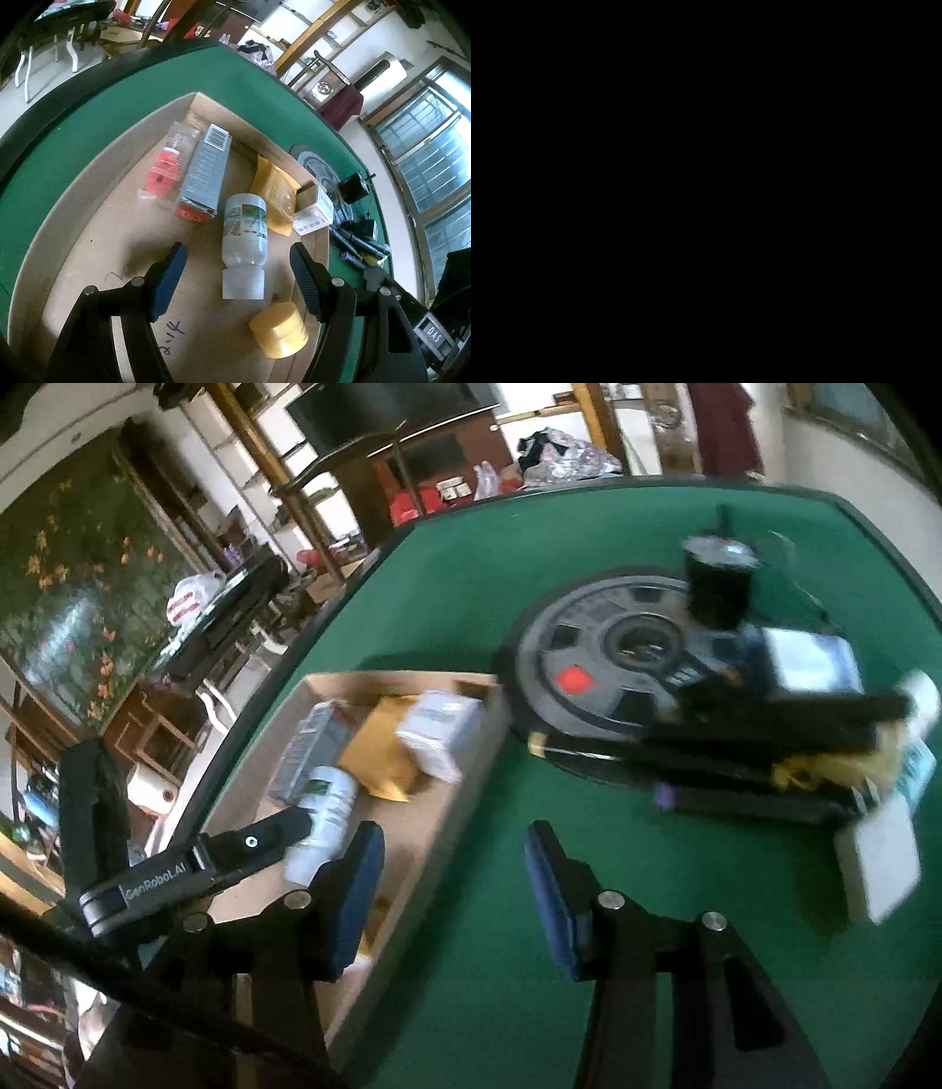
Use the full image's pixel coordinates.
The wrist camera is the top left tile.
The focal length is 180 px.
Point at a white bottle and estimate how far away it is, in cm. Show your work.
Location: (245, 232)
Edge pixels: (222, 246), (267, 246)
Apparent span = 267 − 222 = 45 px
True span ≈ 2.9 cm
Distance from the camera = focal length × true span ÷ apparent span = 180 × 2.9 ÷ 45 = 11.6 cm
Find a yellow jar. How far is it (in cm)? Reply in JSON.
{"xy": [278, 329], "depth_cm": 9.1}
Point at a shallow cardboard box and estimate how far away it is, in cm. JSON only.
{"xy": [88, 188], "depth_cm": 7.3}
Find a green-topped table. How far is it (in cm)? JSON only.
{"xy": [123, 97], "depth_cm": 14.0}
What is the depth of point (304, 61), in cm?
141.1
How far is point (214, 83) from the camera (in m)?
0.250
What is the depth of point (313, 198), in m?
0.156
